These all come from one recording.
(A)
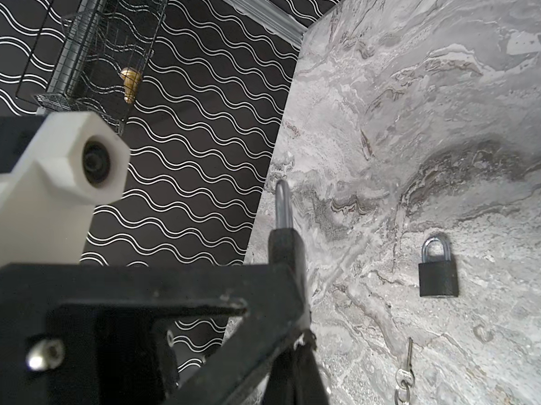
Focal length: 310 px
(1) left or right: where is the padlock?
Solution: right
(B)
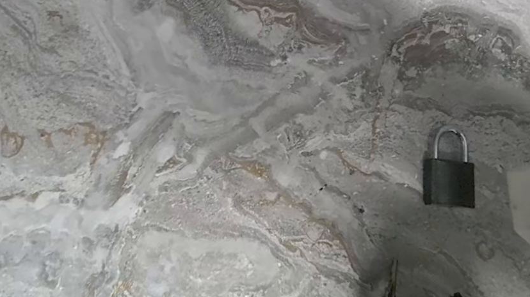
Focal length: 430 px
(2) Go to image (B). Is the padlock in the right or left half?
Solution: right
